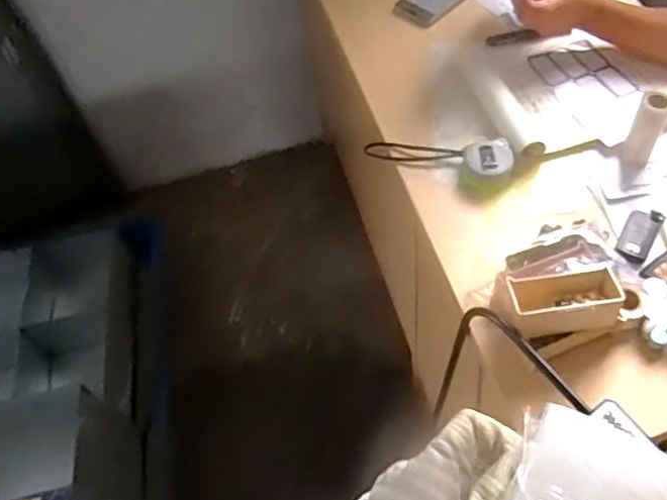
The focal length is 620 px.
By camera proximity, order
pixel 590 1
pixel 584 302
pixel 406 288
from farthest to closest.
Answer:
pixel 406 288, pixel 590 1, pixel 584 302

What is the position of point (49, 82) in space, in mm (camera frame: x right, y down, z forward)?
(-636, -382, 1455)

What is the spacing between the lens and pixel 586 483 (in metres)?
0.25

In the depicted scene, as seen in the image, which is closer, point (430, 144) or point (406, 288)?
point (430, 144)

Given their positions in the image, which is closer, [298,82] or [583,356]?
[583,356]

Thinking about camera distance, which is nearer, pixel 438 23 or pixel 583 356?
pixel 583 356

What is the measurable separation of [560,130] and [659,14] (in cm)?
21.6

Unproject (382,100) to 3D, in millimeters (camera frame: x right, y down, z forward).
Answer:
(70, -212, 855)

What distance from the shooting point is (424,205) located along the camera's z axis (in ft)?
2.48

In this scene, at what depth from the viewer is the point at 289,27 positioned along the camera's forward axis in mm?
1403

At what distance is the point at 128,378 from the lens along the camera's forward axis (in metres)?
1.18

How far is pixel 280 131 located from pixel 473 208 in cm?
101.0

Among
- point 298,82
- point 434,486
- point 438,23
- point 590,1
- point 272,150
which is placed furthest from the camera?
point 272,150

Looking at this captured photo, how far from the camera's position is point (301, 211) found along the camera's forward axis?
1608 millimetres

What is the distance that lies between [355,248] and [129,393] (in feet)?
2.04

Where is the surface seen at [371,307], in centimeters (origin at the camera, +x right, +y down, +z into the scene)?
(9.3, 13.5, 147.3)

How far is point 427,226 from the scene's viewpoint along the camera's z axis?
0.75m

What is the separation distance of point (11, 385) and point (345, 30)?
796 mm

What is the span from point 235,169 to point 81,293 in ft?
1.91

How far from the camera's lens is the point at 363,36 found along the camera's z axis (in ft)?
3.02

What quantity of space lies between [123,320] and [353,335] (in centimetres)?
50.6

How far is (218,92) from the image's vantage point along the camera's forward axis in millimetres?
1560

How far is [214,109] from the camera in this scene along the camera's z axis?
160.8 cm
